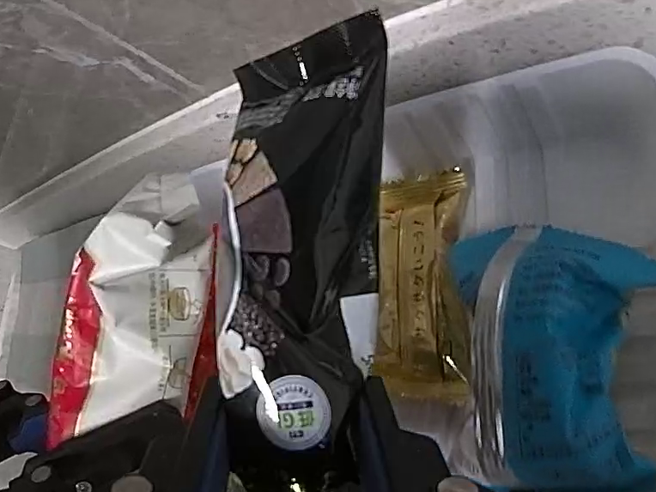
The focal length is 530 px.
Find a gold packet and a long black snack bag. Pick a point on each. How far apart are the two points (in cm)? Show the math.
Gold packet: at (425, 327), depth ≈ 19.2 cm
Long black snack bag: at (311, 121), depth ≈ 12.2 cm
Gap across the image ≈ 7.4 cm
Depth gap = 19.2 - 12.2 = 7.0 cm
Total distance = sqrt(gap across the image^2 + depth gap^2) = sqrt(7.4^2 + 7.0^2) = 10.2 cm
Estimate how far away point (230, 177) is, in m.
0.125
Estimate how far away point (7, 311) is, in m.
0.560
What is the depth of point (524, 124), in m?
0.189
